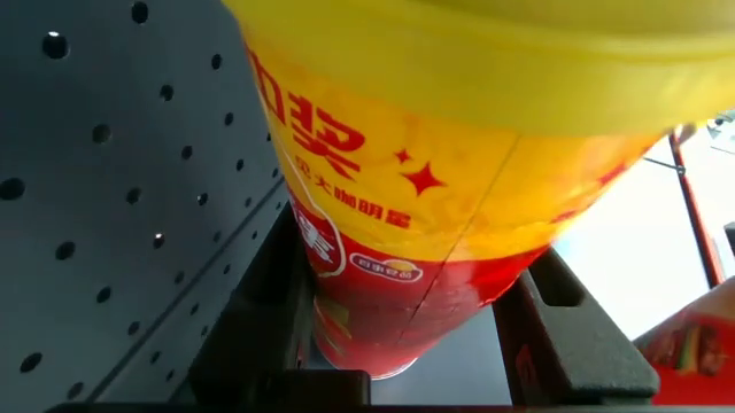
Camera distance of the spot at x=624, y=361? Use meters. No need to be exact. 0.07 m
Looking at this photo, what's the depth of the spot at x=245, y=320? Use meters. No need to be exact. 0.07 m
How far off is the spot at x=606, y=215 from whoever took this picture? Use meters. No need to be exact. 0.29 m
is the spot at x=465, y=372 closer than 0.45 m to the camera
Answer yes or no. yes
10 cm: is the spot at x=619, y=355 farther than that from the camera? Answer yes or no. no
